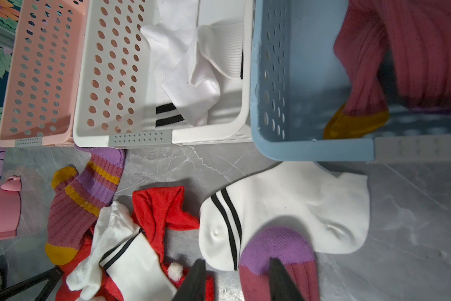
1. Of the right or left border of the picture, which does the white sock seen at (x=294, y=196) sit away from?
Left.
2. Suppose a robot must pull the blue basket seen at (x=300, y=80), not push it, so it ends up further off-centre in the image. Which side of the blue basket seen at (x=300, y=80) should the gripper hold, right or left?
Right.
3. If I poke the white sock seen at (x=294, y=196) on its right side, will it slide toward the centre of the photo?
Yes.
